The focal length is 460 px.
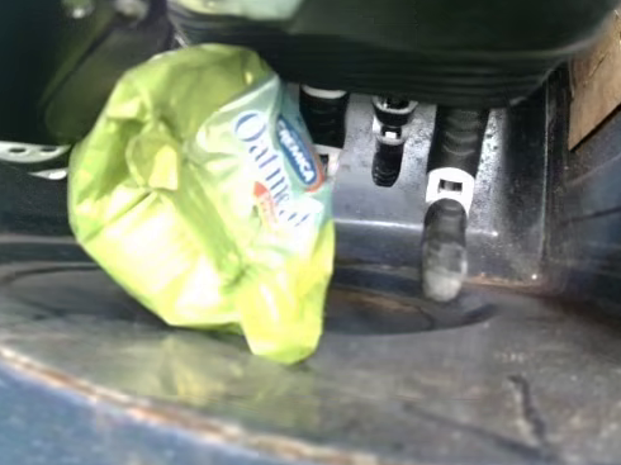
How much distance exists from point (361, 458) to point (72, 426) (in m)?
0.034

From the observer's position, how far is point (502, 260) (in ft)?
1.021

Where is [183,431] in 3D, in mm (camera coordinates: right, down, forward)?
(-14, 21, 46)

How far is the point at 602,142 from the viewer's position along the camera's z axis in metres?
0.162

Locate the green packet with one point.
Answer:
[176, 207]

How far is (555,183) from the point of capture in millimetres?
260

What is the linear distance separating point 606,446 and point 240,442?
4.0cm

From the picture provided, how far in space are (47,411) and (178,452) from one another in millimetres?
19

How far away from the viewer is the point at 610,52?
0.481ft

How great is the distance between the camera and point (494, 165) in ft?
1.076

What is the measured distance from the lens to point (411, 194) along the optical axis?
34.1 cm

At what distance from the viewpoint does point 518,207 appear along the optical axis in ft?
1.024

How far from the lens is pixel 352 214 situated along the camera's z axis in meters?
0.353

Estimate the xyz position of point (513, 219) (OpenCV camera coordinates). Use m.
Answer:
(0.146, -0.007, 0.315)
